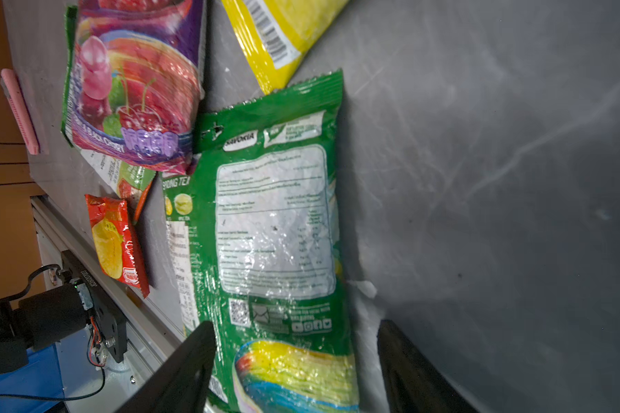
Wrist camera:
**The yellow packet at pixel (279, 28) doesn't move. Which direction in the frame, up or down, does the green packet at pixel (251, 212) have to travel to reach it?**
up

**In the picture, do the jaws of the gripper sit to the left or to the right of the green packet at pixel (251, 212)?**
right

